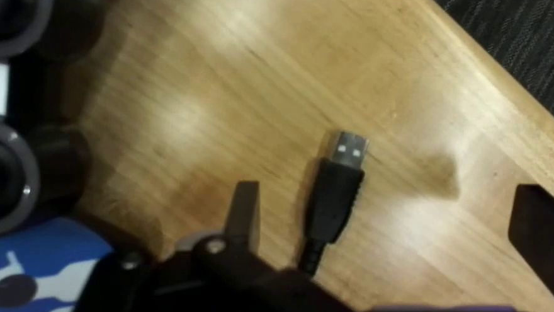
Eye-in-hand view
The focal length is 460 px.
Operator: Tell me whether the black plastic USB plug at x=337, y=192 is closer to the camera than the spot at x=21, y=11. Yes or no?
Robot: no
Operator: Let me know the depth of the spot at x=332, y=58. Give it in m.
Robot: Close to 0.171 m.
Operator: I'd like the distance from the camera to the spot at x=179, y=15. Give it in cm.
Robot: The spot at x=179, y=15 sits about 16.5 cm away.
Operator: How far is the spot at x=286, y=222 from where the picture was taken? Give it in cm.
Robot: Roughly 18.0 cm from the viewpoint.
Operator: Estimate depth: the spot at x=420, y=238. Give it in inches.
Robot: 7.3 in or so.
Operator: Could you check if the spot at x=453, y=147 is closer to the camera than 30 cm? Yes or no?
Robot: yes
